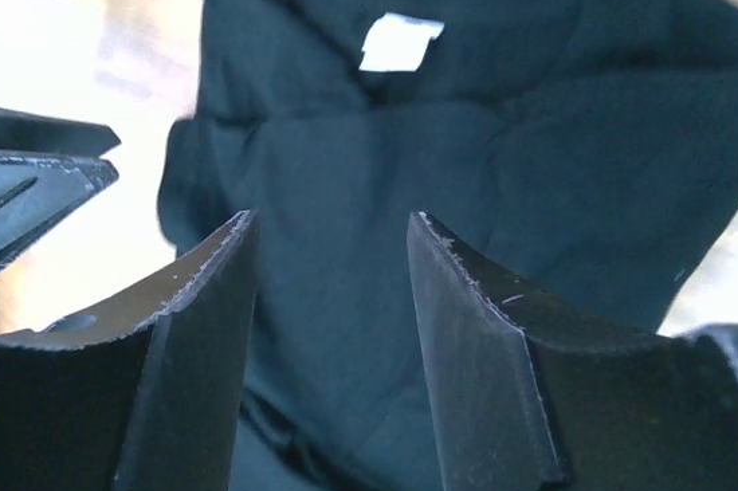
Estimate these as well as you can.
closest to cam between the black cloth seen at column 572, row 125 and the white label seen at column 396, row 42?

Closer: the black cloth

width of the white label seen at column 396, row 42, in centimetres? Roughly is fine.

Just about 3 cm.

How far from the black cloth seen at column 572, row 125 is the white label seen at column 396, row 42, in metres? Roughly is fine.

About 0.09 m apart.

